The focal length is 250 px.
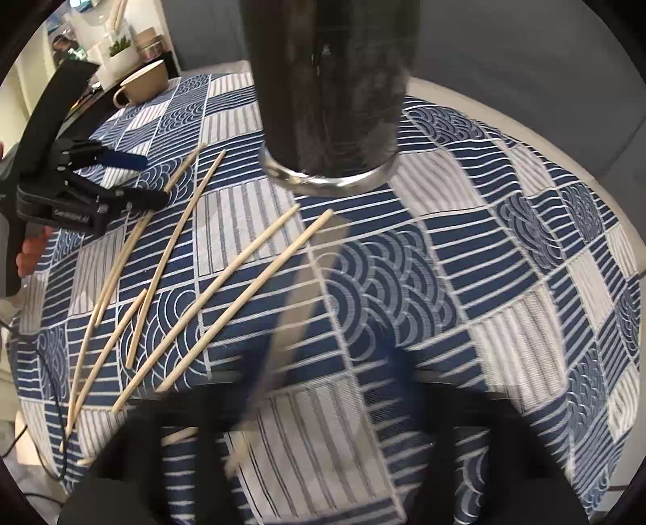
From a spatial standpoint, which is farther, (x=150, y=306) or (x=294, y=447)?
(x=150, y=306)

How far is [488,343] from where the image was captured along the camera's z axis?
0.117 metres

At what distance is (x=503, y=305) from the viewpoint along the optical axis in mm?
127

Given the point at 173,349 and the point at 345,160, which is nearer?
the point at 173,349

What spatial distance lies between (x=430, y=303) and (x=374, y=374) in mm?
51

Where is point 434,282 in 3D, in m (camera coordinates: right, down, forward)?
(0.066, 0.008, 0.136)

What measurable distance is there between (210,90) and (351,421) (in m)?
0.441

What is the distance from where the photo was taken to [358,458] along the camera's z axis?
0.094 meters

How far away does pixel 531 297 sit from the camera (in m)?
0.127

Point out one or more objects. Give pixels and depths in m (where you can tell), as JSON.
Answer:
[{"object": "blurred stick", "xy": [300, 312], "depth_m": 0.130}, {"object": "steel base ring", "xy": [331, 185]}, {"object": "tan cup", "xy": [143, 83]}]

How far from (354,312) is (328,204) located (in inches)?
2.98

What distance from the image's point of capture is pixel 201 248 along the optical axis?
150mm

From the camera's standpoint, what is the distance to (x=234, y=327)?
0.127 metres

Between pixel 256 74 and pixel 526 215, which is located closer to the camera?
pixel 256 74

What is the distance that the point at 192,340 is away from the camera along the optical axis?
0.123m

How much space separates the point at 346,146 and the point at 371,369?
0.132 metres

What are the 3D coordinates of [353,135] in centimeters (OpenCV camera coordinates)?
(1.9, -8.3, 13.8)

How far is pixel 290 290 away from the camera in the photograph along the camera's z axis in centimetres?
13.6
